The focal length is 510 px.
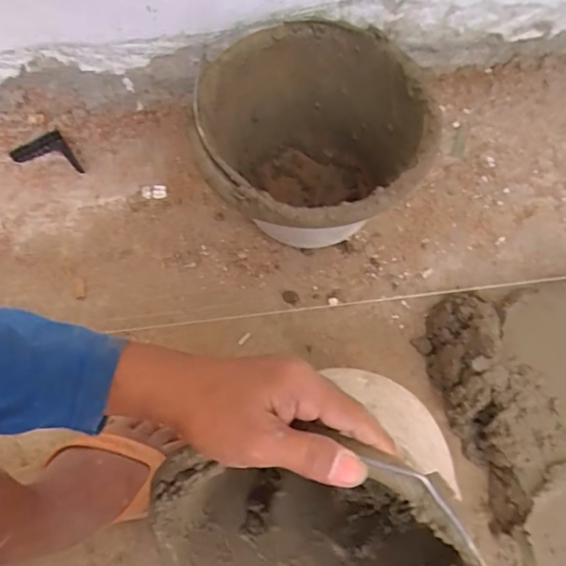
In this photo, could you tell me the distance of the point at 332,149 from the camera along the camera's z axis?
694 millimetres

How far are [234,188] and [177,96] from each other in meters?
0.336

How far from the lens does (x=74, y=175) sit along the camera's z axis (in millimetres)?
721

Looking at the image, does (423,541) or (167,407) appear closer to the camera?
(167,407)

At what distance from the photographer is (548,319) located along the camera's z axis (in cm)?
55.7

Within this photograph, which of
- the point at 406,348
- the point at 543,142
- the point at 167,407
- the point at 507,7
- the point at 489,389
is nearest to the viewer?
the point at 167,407

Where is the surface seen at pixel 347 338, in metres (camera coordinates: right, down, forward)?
(0.076, 0.066, 0.595)

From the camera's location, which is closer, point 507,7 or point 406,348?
point 406,348

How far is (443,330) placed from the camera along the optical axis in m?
0.571

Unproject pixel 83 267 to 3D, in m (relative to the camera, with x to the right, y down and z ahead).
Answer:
(-0.255, -0.019, 0.644)

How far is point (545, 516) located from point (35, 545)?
0.474 metres

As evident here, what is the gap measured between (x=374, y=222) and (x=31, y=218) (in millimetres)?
464

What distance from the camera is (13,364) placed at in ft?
0.907

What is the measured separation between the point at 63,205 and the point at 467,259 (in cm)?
54.6

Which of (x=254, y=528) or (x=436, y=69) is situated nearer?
(x=254, y=528)

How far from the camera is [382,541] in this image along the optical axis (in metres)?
0.471

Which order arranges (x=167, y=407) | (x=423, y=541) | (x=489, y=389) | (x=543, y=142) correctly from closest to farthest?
(x=167, y=407) < (x=423, y=541) < (x=489, y=389) < (x=543, y=142)

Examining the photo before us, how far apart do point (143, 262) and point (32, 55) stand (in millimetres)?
313

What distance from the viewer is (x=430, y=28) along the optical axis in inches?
26.19

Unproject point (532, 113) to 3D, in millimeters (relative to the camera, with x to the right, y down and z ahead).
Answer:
(363, -247, 735)

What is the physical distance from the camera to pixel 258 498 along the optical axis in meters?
0.472

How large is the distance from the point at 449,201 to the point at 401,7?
25.1 centimetres

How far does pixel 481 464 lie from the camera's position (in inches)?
21.09
